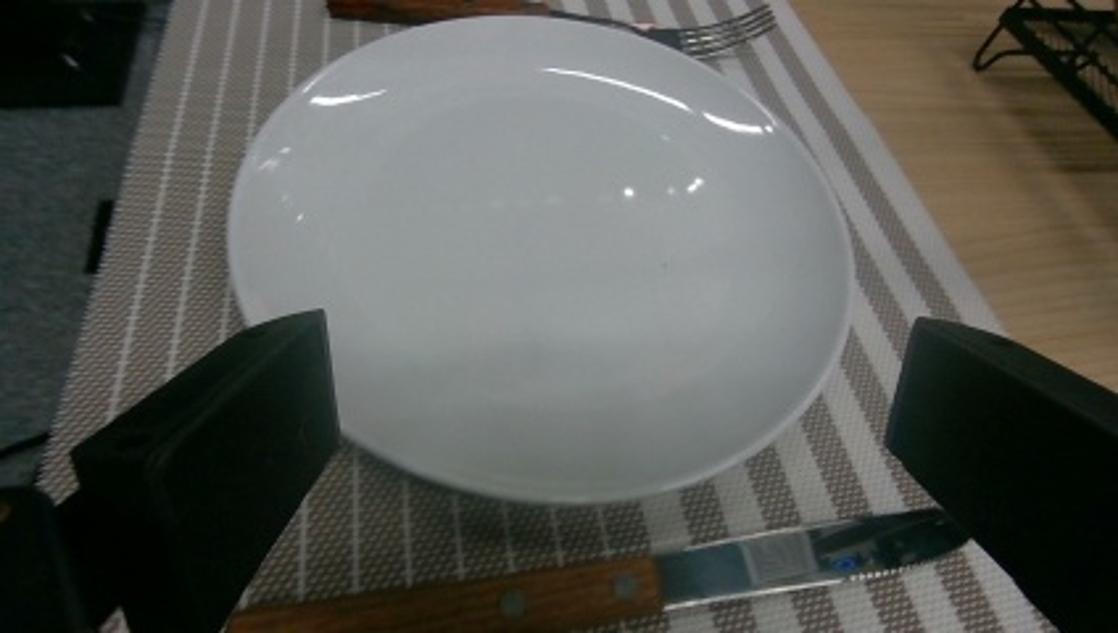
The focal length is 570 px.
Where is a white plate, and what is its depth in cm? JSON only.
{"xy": [549, 217], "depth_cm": 20.6}
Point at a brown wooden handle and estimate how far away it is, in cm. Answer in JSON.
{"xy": [591, 594], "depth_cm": 13.7}
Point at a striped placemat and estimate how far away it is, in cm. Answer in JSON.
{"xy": [386, 531], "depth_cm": 14.8}
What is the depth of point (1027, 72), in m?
0.303
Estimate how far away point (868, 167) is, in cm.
24.7
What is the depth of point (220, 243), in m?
0.189
